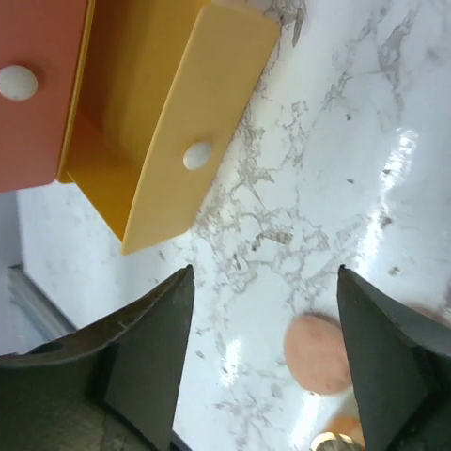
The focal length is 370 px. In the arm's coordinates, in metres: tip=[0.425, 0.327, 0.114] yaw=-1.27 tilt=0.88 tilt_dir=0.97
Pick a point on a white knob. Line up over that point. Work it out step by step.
White knob: at (15, 80)
Where the gripper would land: (362, 231)
Error right in the image ≈ -0.168 m
Error up in the image ≈ 0.091 m
Image right, in the arm's axes = (cos(yaw), sin(yaw)) = (cos(-1.27), sin(-1.27)) = (0.296, -0.955)
Image up, in the arm's axes = (-sin(yaw), cos(yaw)) = (0.955, 0.296)
Move = error right * image right + error up * image up = -0.168 * (0.296, -0.955) + 0.091 * (0.955, 0.296) = (0.037, 0.187) m
New position = tip + move = (0.425, 0.327) + (0.037, 0.187) = (0.462, 0.514) m
Distance to move = sqrt(0.037^2 + 0.187^2) = 0.191 m
Lined up before moving (within 0.02 m)? 0.191 >= 0.02, so no
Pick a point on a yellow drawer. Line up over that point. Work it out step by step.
Yellow drawer: at (138, 74)
Where the gripper would land: (362, 231)
Error right in the image ≈ -0.201 m
Error up in the image ≈ 0.113 m
Image right, in the arm's axes = (cos(yaw), sin(yaw)) = (cos(-1.27), sin(-1.27)) = (0.296, -0.955)
Image up, in the arm's axes = (-sin(yaw), cos(yaw)) = (0.955, 0.296)
Move = error right * image right + error up * image up = -0.201 * (0.296, -0.955) + 0.113 * (0.955, 0.296) = (0.048, 0.225) m
New position = tip + move = (0.425, 0.327) + (0.048, 0.225) = (0.473, 0.552) m
Distance to move = sqrt(0.048^2 + 0.225^2) = 0.230 m
Lined up before moving (within 0.02 m)? 0.230 >= 0.02, so no
